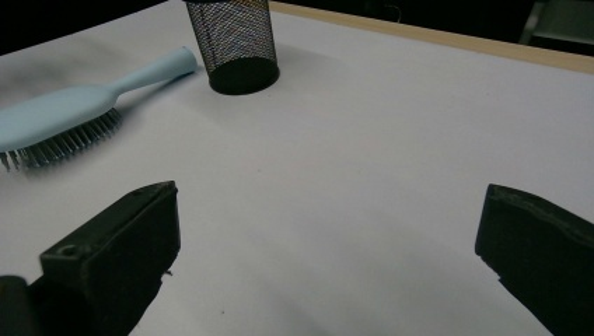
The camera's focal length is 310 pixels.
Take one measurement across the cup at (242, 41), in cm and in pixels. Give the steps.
Physical span ≈ 7.5 cm
Endpoints: (200, 49), (272, 37)
Span in pixels = √((272 - 200)² + (49 - 37)²) = 73 px
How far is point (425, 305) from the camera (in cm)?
15.8
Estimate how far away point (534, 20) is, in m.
1.263
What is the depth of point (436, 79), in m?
0.313
